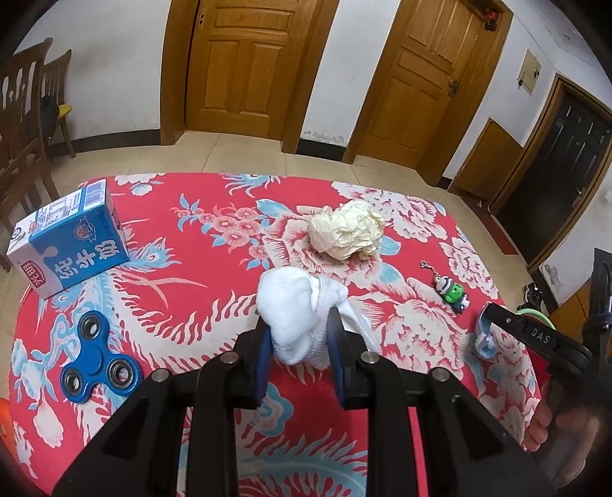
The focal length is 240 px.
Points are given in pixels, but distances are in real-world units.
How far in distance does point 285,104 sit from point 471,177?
185.9 cm

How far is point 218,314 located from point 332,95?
154.7 cm

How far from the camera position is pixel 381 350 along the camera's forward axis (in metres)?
0.162

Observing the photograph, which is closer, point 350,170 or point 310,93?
point 310,93

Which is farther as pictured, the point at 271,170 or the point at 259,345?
the point at 271,170

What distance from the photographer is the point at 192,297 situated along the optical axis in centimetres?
16.0

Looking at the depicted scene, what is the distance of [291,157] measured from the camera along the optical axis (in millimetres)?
1520

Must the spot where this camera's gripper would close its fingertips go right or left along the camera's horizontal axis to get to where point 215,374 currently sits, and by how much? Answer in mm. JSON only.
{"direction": "left", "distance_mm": 29}

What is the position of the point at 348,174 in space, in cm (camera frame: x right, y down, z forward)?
(31.6, -54.9, 155.4)

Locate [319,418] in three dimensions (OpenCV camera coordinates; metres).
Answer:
(0.010, 0.106, 0.123)

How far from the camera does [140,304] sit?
0.143 metres

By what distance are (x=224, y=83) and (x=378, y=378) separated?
6.049 feet

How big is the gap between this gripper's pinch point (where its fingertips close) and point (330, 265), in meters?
0.088

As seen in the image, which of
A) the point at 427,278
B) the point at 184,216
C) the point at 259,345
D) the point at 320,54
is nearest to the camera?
the point at 259,345

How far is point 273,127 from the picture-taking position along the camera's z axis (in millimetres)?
1579

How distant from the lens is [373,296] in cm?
19.9

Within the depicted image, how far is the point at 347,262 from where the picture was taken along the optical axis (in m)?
0.220

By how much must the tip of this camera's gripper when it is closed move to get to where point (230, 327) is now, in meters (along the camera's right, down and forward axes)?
(-0.050, 0.017, 0.022)

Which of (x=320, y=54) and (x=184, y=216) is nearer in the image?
(x=184, y=216)

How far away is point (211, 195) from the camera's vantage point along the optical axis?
0.239 metres

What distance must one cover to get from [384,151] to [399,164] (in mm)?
229

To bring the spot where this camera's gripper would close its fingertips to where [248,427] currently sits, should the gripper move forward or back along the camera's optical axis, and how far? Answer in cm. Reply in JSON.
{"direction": "back", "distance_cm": 2.0}

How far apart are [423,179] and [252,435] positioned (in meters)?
2.324

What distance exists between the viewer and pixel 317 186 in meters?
0.294

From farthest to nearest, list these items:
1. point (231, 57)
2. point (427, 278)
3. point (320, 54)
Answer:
point (231, 57) > point (320, 54) > point (427, 278)

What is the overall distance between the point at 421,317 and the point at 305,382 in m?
0.125

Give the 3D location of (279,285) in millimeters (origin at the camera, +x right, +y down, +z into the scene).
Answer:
(-12, 16, 114)
